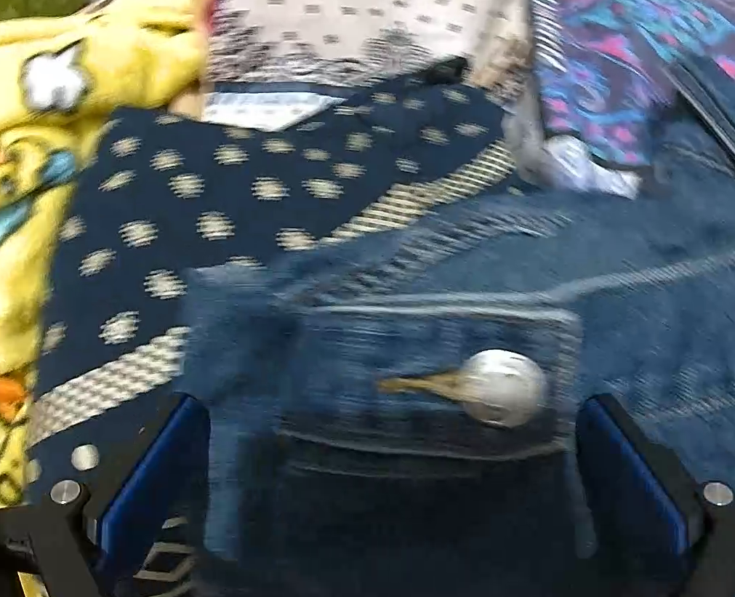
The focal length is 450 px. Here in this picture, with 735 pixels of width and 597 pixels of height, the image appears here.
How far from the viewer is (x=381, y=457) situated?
0.362ft

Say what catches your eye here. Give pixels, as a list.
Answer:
- waistband button (502,388)

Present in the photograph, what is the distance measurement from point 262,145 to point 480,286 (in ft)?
0.390

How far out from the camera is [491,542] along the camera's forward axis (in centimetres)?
9.7

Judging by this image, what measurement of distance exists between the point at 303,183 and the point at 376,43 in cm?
13.0

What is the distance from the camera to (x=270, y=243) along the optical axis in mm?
158

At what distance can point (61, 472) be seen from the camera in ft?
0.372

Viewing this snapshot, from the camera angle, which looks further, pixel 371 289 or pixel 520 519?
pixel 371 289

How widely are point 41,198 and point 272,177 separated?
104mm

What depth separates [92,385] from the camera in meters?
0.125

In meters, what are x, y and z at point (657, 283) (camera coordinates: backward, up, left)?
(-0.110, 0.003, -0.084)

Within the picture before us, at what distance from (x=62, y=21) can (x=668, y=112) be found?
1.156ft

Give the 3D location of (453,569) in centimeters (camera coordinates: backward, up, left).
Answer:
(-9.5, -6.7, -2.0)

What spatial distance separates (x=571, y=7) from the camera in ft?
0.783

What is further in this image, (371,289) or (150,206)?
(150,206)

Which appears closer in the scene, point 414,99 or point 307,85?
point 414,99

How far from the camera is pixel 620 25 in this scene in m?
0.214

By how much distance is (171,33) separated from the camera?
22.5 centimetres
